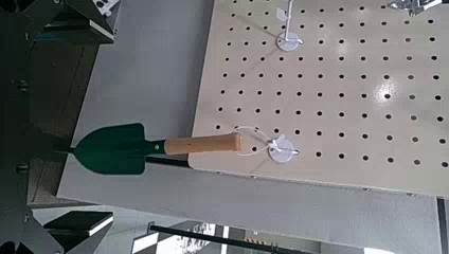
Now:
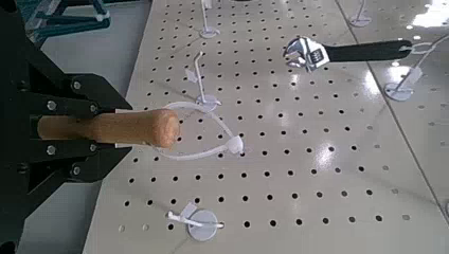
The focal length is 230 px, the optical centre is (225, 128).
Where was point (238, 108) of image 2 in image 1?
[320, 48]
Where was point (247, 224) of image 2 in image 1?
[318, 154]
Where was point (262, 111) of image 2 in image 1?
[344, 53]
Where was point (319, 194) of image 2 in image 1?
[389, 137]
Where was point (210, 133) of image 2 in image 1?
[290, 72]
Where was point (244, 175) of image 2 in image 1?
[319, 113]
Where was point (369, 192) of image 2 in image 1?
[442, 140]
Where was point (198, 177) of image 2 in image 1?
[278, 111]
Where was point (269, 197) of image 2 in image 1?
[341, 134]
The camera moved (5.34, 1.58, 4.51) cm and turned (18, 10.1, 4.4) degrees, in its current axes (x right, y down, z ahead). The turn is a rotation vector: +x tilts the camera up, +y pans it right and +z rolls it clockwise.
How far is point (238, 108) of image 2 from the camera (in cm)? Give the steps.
Match in image 1: (320, 48)
Lens distortion: small
Corrected for the turn = (320, 48) rotated by (-18, -10.1, -4.4) degrees = (268, 121)
Disparity in x = 268 − 238 = 30 px
Pixels from centre = 268 − 225 = 43 px
Depth = (focal length × move right − pixels from centre × move ahead) ÷ disparity = (230 × 5.34 − 43 × 4.51) ÷ 30 = (1228.2 − 193.93) ÷ 30 = 1034.27 ÷ 30 = 34.5 cm
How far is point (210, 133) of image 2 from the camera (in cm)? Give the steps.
Match in image 1: (290, 72)
Lens distortion: small
Corrected for the turn = (290, 72) rotated by (-18, -10.1, -4.4) degrees = (245, 143)
Disparity in x = 245 − 210 = 35 px
Pixels from centre = 245 − 225 = 20 px
Depth = (focal length × move right − pixels from centre × move ahead) ÷ disparity = (230 × 5.34 − 20 × 4.51) ÷ 35 = (1228.2 − 90.2) ÷ 35 = 1138 ÷ 35 = 32.5 cm
